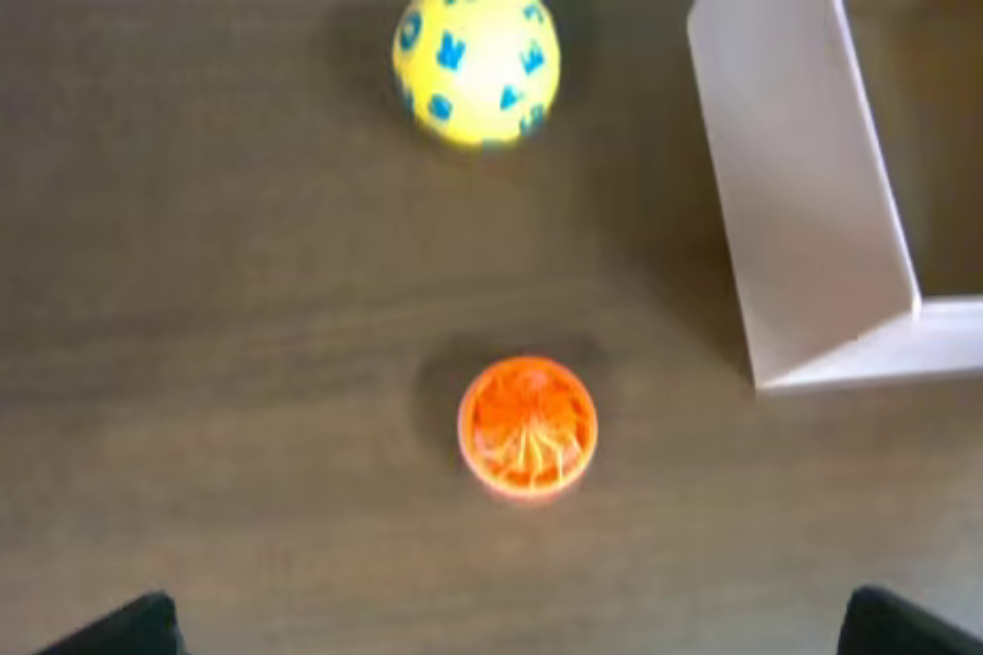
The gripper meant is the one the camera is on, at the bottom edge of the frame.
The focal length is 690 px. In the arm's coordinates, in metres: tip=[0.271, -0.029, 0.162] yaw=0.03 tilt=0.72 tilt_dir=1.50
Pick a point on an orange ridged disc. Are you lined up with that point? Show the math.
Orange ridged disc: pixel (528, 415)
Spot straight below the gripper: (477, 590)
Error right in the picture: about 0.017 m
Error up in the picture: about 0.063 m
Picture right, in the arm's axes = (cos(yaw), sin(yaw)) = (cos(0.03), sin(0.03)) = (1.000, 0.030)
Picture up, in the arm's axes = (-sin(yaw), cos(yaw)) = (-0.030, 1.000)
Move = error right * picture right + error up * picture up = 0.017 * (1.000, 0.030) + 0.063 * (-0.030, 1.000) = (0.015, 0.064) m
New position = tip + move = (0.271, -0.029) + (0.015, 0.064) = (0.286, 0.035) m
Distance to move = sqrt(0.015^2 + 0.064^2) = 0.066 m
Lined up (within 0.02 m)? 0.066 >= 0.02, so no
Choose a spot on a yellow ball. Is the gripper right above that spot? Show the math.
Yellow ball: pixel (477, 45)
Spot straight below the gripper: (477, 590)
Error right in the picture: about -0.006 m
Error up in the picture: about 0.191 m
Picture right, in the arm's axes = (cos(yaw), sin(yaw)) = (cos(0.03), sin(0.03)) = (1.000, 0.030)
Picture up, in the arm's axes = (-sin(yaw), cos(yaw)) = (-0.030, 1.000)
Move = error right * picture right + error up * picture up = -0.006 * (1.000, 0.030) + 0.191 * (-0.030, 1.000) = (-0.012, 0.191) m
New position = tip + move = (0.271, -0.029) + (-0.012, 0.191) = (0.259, 0.162) m
Distance to move = sqrt((-0.012)^2 + 0.191^2) = 0.191 m
Lined up (within 0.02 m)? 0.191 >= 0.02, so no
